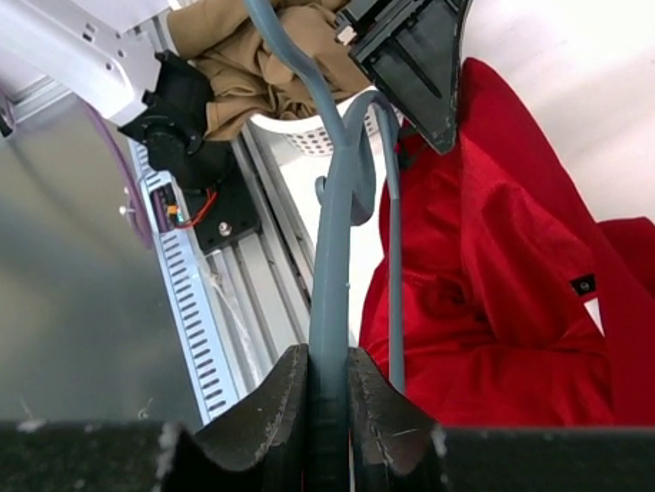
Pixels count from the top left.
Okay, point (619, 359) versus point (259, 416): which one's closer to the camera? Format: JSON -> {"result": "point (259, 416)"}
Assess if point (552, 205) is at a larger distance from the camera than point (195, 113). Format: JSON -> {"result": false}
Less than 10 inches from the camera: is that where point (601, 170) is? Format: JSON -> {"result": false}
